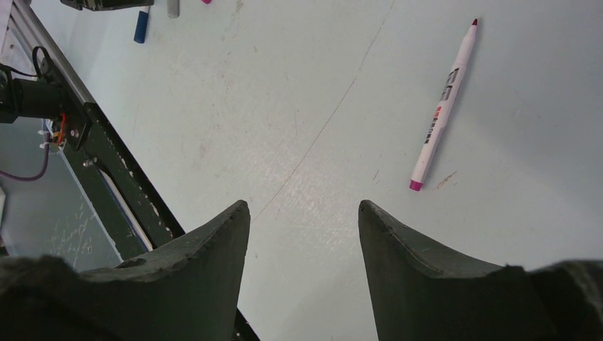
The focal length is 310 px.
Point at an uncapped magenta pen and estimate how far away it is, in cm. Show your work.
Position in the image: (442, 106)
Opposite edges: (414, 189), (477, 19)
Apparent size = sqrt((477 - 414)^2 + (189 - 19)^2) = 181 px
Actual size: about 13.4 cm
Distance from the camera = focal length * actual size / apparent size = 310 * 13.4 / 181 = 23.0 cm
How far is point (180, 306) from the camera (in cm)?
7.0
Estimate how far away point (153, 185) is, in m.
0.431
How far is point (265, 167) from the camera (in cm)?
33.0
